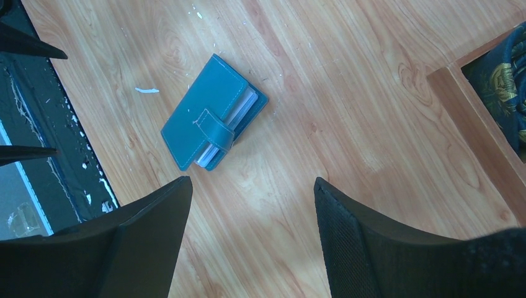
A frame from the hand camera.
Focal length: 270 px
Query: Planning a pinch grasp on the teal-blue card holder: how wide is it? No need to be exact. Tell me briefly.
Result: I'd estimate 10 centimeters.
Query: How far is the teal-blue card holder from me, looking through this camera? No need to be exact. Tell me briefly.
Result: Roughly 25 centimeters.
